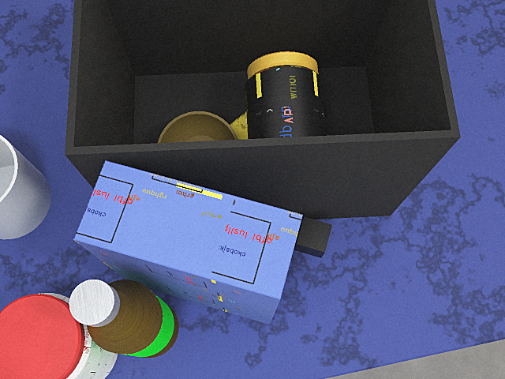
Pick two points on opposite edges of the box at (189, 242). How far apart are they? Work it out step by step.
True size ≈ 15.5 cm
Edge pixels: (84, 213), (287, 269)
Size in pixels = sqrt((287 - 84)^2 + (269 - 213)^2) = 211 px
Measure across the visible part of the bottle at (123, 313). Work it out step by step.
True size ≈ 5.9 cm
Edge pixels: (118, 353), (129, 279)
Size in pixels = sqrt((129 - 118)^2 + (353 - 279)^2) = 75 px
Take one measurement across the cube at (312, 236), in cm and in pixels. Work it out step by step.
True size ≈ 3.6 cm
Edge pixels: (308, 253), (317, 221)
Size in pixels = sqrt((317 - 308)^2 + (253 - 221)^2) = 33 px
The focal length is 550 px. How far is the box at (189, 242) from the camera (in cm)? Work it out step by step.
Depth = focal length * true size / size in pixels = 550 * 15.5 / 211 = 40.4 cm
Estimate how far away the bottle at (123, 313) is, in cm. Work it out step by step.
Depth = focal length * true size / size in pixels = 550 * 5.9 / 75 = 43.3 cm
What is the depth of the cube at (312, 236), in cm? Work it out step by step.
Depth = focal length * true size / size in pixels = 550 * 3.6 / 33 = 60.0 cm
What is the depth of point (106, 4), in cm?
54.1
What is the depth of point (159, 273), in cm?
44.2
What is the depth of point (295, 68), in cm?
54.9
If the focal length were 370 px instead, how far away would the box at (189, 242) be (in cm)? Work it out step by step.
Depth = focal length * true size / size in pixels = 370 * 15.5 / 211 = 27.2 cm
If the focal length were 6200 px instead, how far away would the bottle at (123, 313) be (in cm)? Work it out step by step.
Depth = focal length * true size / size in pixels = 6200 * 5.9 / 75 = 487.7 cm
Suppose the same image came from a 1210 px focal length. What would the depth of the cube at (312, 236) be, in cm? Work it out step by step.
Depth = focal length * true size / size in pixels = 1210 * 3.6 / 33 = 132.0 cm
